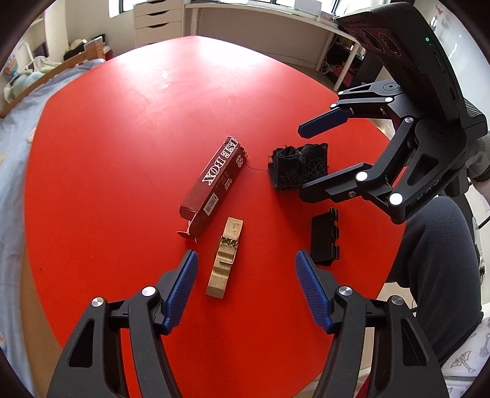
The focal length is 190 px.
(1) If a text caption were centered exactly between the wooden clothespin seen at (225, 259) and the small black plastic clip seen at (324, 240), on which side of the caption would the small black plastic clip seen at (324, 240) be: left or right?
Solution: right
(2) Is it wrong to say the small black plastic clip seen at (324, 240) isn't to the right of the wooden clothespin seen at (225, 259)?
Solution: yes
